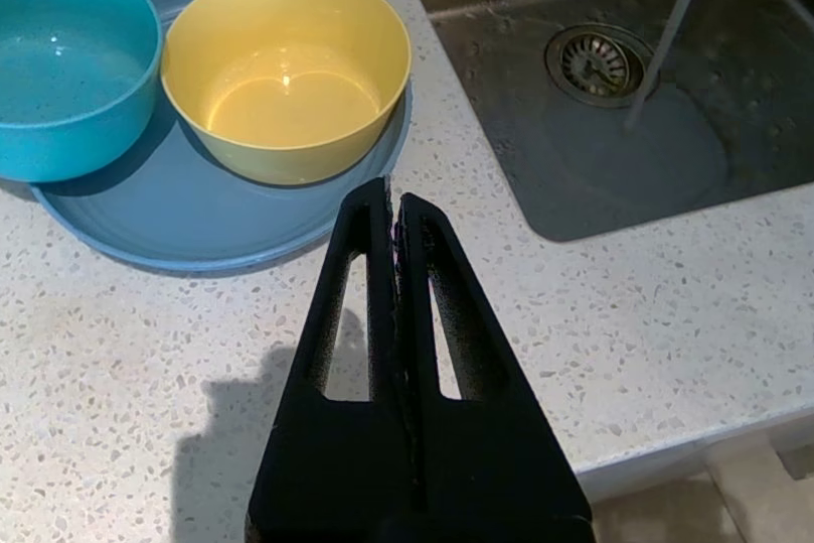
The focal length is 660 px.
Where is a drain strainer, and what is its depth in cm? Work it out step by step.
Pixel: (597, 55)
Edges: (548, 47), (642, 78)
Span in the image = √((642 − 548)² + (78 − 47)²) = 99 px
True span ≈ 9.6 cm
Distance from the camera = focal length × true span / span in the image = 660 × 9.6 / 99 = 64.0 cm
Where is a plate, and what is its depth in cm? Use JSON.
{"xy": [163, 212], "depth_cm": 32.1}
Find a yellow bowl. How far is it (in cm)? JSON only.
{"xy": [288, 45], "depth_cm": 36.3}
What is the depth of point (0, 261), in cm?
31.1
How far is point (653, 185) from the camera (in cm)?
59.5
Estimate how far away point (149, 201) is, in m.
0.324
